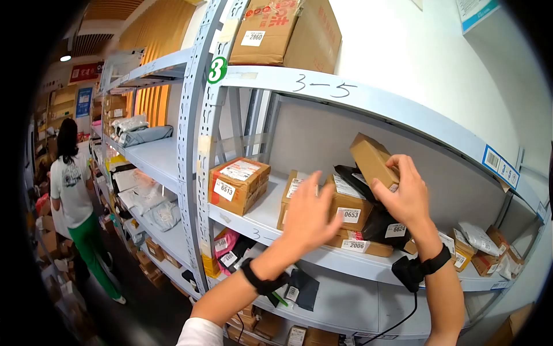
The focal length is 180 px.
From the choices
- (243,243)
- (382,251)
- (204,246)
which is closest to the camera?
(382,251)

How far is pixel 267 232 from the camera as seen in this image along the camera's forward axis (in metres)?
0.419

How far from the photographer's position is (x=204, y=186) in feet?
1.459

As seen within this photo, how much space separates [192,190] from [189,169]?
7.5 cm

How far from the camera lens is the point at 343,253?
38.6cm

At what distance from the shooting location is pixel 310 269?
741 mm

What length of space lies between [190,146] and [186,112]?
0.099 metres

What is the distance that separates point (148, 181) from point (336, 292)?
159.6 centimetres

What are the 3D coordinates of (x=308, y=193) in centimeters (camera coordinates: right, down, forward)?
(2.4, 2.3, 31.5)

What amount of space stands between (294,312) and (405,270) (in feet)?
1.613

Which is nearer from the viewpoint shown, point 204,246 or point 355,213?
point 355,213

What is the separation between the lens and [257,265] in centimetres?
26.8

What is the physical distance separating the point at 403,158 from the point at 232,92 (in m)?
0.452

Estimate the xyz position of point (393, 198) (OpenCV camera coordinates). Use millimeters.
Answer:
(157, 28, 249)

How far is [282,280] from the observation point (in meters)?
0.314

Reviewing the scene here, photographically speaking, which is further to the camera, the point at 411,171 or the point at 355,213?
the point at 355,213

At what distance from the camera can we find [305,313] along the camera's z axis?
52.3 cm

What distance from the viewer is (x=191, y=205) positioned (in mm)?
516

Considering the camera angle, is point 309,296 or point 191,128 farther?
point 309,296

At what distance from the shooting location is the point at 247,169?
0.477 metres

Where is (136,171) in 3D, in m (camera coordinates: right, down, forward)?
(-1.387, -0.082, 1.093)

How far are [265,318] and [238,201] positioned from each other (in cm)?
69.9

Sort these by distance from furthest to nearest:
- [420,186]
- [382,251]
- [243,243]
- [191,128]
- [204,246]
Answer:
1. [243,243]
2. [204,246]
3. [191,128]
4. [382,251]
5. [420,186]
